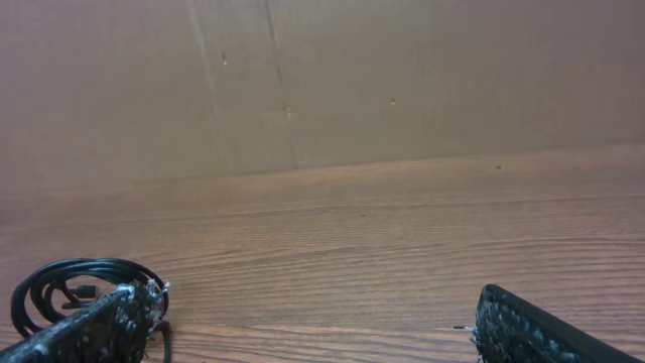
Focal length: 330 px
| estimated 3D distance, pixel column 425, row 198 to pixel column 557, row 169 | 20.8 cm |
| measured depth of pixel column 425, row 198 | 48.0 cm |
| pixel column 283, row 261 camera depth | 40.3 cm |
